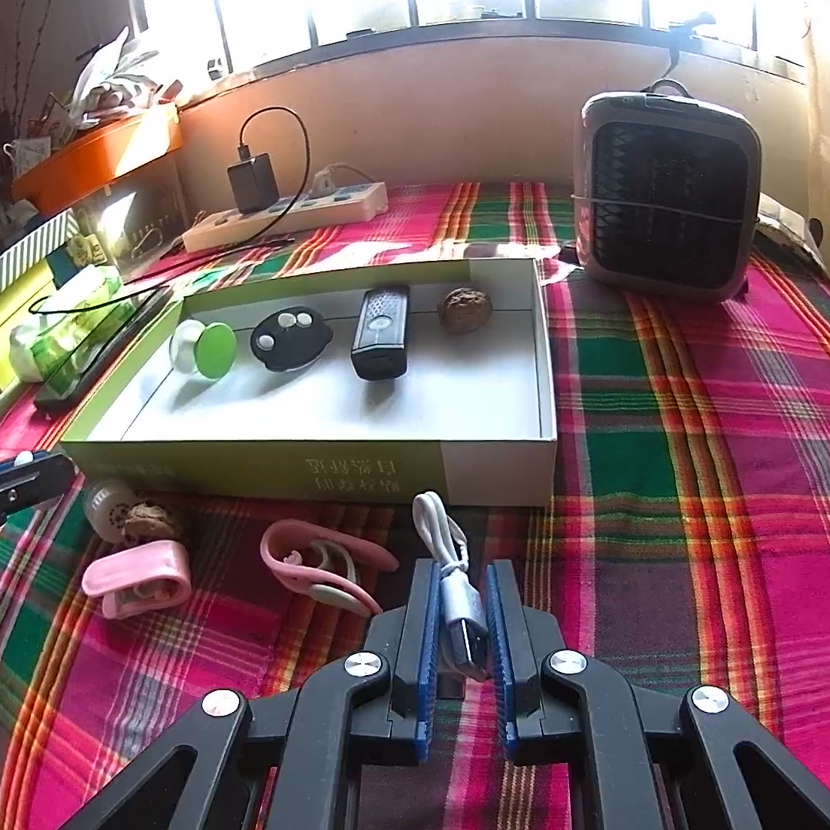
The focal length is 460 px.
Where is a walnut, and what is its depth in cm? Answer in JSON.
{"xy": [462, 310], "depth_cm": 24.0}
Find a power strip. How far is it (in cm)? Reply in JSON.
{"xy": [362, 201], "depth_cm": 41.1}
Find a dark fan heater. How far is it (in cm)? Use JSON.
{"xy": [667, 171], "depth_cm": 20.9}
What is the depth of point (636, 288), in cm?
27.5
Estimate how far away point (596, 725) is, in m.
0.06
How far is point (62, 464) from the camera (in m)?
0.16
